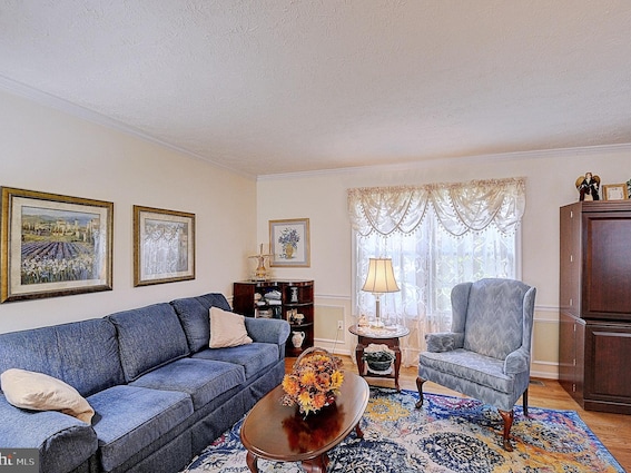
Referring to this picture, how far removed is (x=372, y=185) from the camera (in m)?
4.57

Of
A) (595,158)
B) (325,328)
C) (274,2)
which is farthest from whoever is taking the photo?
(325,328)

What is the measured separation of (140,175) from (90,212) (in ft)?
2.04

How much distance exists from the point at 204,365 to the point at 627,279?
3.68 m

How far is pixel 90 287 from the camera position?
111 inches

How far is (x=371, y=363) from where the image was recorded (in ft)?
12.4

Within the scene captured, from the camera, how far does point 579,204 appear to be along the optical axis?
330cm

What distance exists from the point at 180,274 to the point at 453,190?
10.3ft

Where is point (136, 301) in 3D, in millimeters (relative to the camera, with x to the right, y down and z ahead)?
(-1605, 579, 3242)

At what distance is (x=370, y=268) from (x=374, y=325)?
597mm

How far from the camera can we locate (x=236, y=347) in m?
3.39

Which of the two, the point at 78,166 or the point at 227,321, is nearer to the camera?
the point at 78,166

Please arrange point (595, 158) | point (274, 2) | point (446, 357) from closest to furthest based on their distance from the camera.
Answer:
point (274, 2) < point (446, 357) < point (595, 158)

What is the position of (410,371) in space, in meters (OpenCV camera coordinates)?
(1.09, 1.56, 4.15)

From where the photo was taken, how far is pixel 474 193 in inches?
159

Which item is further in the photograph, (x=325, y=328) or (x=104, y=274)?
(x=325, y=328)

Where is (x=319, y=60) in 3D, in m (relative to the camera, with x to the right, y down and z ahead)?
(0.03, -0.98, 2.01)

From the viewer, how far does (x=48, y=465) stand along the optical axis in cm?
161

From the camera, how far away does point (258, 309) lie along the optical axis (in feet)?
14.9

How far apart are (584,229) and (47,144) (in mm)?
4429

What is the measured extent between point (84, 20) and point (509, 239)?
4.08 m

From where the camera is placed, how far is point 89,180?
285cm

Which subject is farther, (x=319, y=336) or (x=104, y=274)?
(x=319, y=336)
